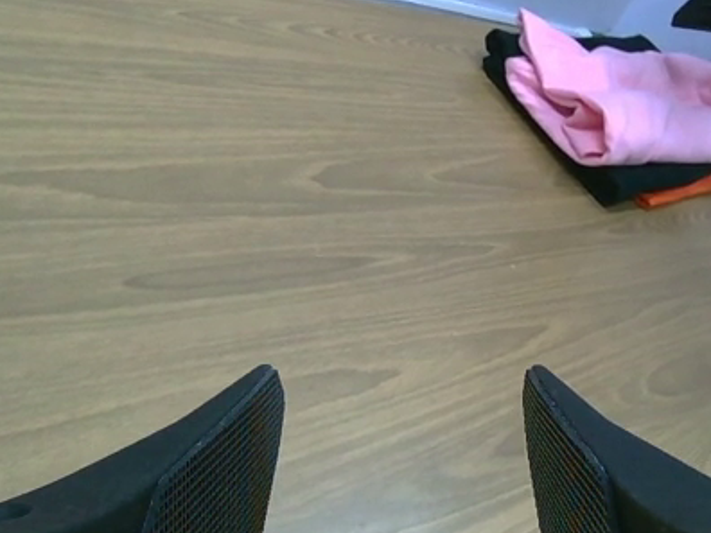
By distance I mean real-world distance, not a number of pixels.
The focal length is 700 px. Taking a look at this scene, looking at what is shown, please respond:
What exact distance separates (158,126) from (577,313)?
31.2 centimetres

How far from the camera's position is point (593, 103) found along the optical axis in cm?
60.0

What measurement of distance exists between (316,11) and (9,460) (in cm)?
46.8

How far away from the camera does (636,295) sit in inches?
21.71

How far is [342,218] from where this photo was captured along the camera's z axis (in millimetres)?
465

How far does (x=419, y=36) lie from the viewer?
0.683 meters

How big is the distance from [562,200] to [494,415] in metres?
0.261

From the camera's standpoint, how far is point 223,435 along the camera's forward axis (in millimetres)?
109

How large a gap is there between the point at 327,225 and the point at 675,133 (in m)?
0.376

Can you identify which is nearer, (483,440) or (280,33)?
(483,440)

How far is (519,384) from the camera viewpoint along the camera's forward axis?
432mm

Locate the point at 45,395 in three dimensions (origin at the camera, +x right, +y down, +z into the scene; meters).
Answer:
(-0.132, 0.056, 0.312)

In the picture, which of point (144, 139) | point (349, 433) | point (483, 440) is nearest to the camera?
point (349, 433)

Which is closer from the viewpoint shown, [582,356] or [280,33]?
[582,356]

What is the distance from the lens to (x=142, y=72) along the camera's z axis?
0.479 m

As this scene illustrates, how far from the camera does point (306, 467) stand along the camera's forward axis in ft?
1.106

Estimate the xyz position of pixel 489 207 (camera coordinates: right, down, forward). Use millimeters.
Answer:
(105, -46, 543)

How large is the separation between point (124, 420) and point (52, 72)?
0.237 metres

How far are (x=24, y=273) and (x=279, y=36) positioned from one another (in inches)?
12.33

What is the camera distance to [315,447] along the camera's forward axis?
34.6 cm

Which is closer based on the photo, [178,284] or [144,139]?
[178,284]

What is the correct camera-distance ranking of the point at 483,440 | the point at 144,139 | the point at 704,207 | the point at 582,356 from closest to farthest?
the point at 483,440 < the point at 144,139 < the point at 582,356 < the point at 704,207

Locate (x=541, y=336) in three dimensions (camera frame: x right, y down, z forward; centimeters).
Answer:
(12.7, 4.8, 47.0)
